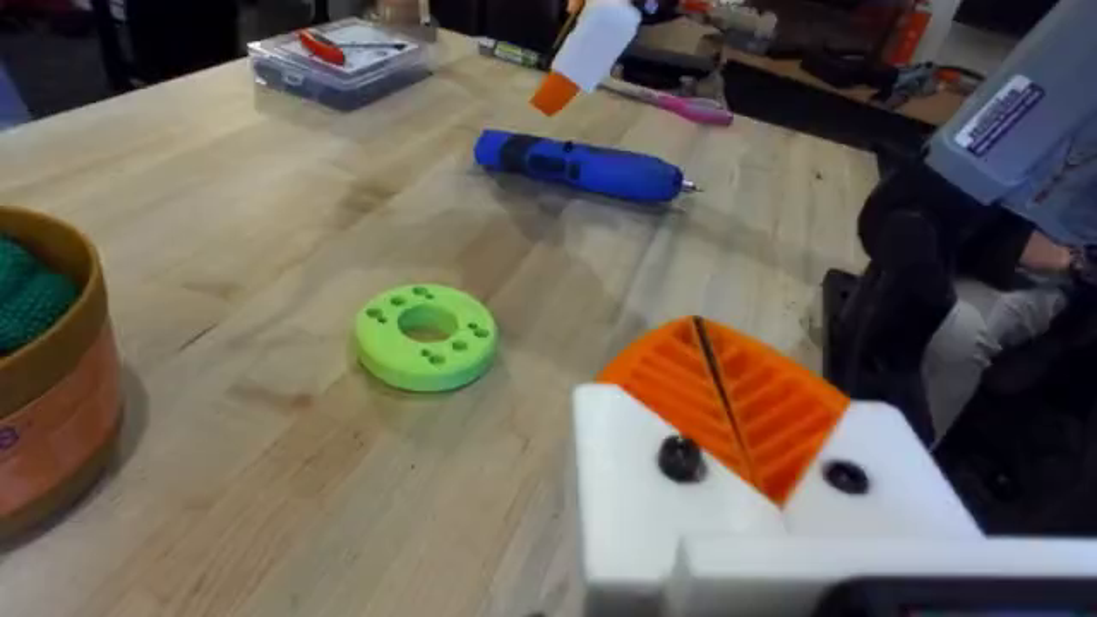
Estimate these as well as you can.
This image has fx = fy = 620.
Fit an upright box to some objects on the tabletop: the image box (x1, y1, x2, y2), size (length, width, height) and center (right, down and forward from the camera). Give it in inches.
1. green plastic ring: [355, 285, 497, 392], [3.4, 3.2, 0.8], [-3.1, 0.8, 15.8] in

